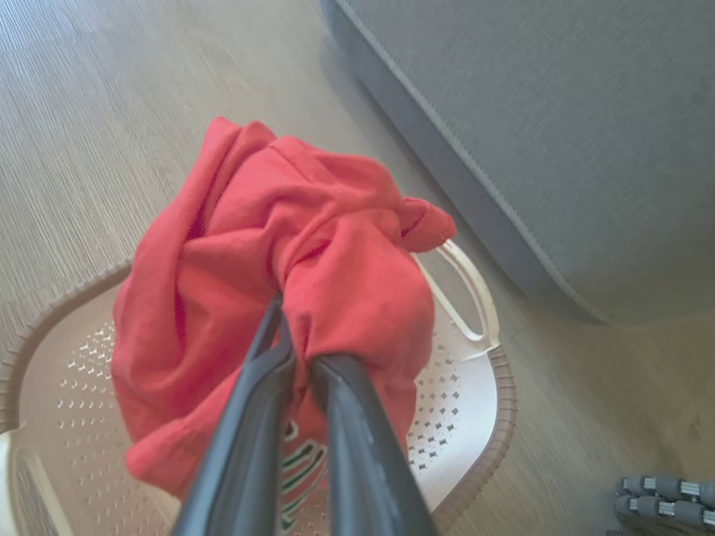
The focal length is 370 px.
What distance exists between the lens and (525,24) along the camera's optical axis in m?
0.287

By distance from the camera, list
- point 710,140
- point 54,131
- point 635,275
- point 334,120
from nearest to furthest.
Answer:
1. point 710,140
2. point 635,275
3. point 54,131
4. point 334,120

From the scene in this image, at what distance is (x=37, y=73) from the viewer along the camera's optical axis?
1.250 feet

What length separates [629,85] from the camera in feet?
0.849

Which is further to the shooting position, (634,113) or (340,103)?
(340,103)

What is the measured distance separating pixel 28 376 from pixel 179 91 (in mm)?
386

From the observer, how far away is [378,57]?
415 millimetres

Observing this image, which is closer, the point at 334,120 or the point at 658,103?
the point at 658,103

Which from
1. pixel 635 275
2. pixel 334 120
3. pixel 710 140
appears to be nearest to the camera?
pixel 710 140

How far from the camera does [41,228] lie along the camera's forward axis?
1.088ft

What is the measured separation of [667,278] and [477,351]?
0.520 ft

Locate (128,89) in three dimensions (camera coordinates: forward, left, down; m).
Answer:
(0.413, 0.282, -0.221)

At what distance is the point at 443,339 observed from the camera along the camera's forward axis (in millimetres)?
313

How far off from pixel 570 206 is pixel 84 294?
0.367 meters

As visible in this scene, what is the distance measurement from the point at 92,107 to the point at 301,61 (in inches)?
11.40

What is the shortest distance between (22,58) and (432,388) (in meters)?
0.597

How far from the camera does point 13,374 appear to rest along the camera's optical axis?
0.174m

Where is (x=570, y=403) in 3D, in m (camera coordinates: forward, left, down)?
(0.480, -0.260, 0.166)

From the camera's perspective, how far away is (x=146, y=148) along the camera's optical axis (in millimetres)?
396

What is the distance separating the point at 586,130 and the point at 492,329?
16.7 cm

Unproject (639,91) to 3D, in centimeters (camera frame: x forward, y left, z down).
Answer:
(25.6, -18.8, -11.9)

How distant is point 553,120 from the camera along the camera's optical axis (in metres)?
0.304

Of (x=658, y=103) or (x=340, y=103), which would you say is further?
(x=340, y=103)
